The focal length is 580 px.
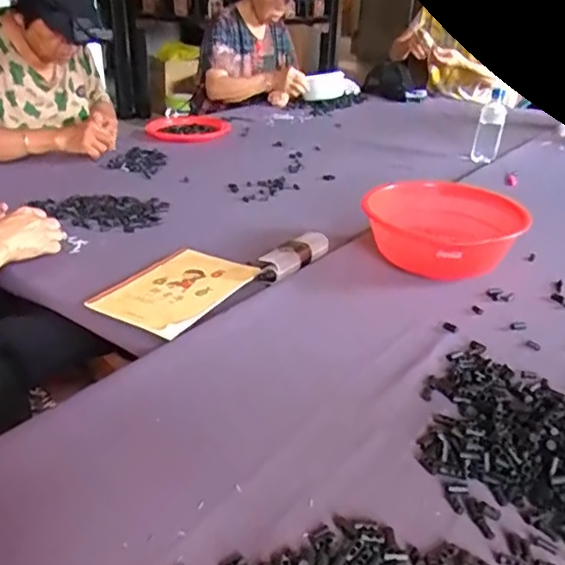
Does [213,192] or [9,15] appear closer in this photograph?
[213,192]

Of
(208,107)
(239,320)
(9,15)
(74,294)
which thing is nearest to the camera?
(239,320)

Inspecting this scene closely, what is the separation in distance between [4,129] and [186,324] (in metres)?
0.983

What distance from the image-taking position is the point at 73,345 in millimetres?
902

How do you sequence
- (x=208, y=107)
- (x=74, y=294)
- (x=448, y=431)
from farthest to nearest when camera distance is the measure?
(x=208, y=107)
(x=74, y=294)
(x=448, y=431)

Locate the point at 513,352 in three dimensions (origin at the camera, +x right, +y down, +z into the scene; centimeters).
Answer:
(27.7, 8.4, 69.1)

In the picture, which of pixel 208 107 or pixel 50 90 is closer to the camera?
pixel 50 90

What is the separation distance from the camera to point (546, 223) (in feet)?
3.559

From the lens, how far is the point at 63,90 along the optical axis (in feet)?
5.222

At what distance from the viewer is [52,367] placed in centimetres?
89.6

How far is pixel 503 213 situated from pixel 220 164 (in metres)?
0.719

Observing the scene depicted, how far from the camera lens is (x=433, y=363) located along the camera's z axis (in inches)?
26.17

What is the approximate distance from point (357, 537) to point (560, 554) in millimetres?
158

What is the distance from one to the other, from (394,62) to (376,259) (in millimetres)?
1757

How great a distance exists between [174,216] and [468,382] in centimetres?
68.2

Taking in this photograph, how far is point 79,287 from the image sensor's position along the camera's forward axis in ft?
3.046

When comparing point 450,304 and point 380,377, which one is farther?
point 450,304

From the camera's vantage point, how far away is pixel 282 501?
482 millimetres

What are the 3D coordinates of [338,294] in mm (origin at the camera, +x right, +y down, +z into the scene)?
(78, 16, 798)

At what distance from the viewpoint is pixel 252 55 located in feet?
7.159

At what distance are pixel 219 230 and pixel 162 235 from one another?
0.376 ft

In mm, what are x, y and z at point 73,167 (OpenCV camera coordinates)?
(-488, -269, 1348)

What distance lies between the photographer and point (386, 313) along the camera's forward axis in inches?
29.83
